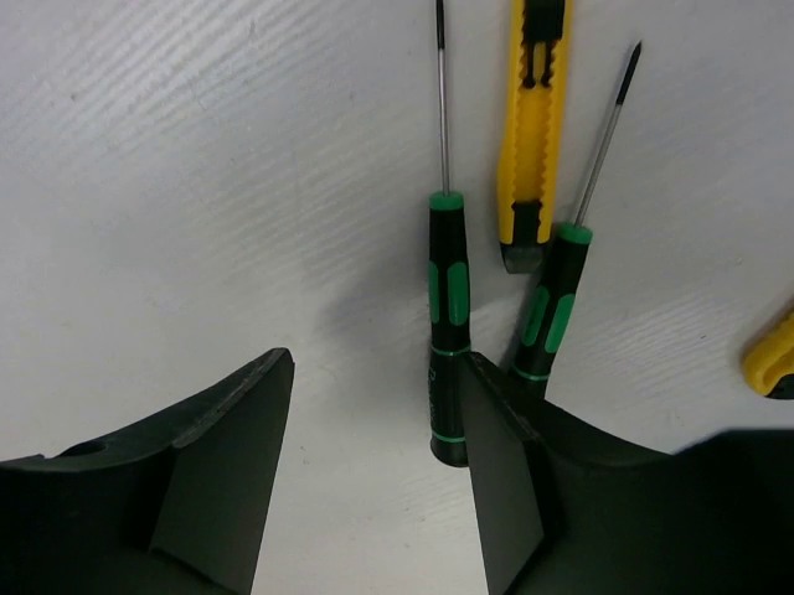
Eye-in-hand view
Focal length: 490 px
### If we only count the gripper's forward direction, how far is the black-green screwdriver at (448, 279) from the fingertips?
16mm

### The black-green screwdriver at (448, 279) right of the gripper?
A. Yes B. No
A

